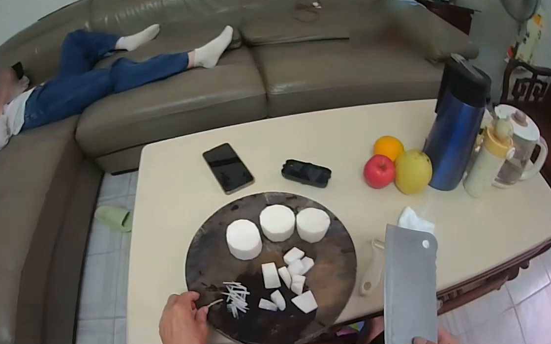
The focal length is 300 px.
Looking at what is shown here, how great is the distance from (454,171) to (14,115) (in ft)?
5.954

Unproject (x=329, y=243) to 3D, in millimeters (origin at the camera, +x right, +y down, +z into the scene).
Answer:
(102, 132, 554)

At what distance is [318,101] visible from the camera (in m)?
1.180

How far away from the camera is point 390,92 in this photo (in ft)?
3.871

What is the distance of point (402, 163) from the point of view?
0.643 meters

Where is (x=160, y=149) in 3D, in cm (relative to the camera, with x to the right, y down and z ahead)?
(-31.9, -6.9, 80.2)

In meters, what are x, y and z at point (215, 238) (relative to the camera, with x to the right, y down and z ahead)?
(-0.114, 0.126, 0.558)

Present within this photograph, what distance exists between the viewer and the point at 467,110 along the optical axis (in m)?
0.541

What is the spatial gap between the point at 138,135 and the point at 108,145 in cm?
13.9

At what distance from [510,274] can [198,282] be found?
106.0 cm

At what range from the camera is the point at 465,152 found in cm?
60.1

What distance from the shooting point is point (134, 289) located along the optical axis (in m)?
0.530

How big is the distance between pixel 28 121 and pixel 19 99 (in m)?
0.215

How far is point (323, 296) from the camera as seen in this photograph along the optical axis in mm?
468

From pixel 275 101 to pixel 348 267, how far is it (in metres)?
0.803

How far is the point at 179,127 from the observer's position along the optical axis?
42.95 inches

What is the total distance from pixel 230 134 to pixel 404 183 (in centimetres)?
46.5

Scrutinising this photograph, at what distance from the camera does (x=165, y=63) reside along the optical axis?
1.208m
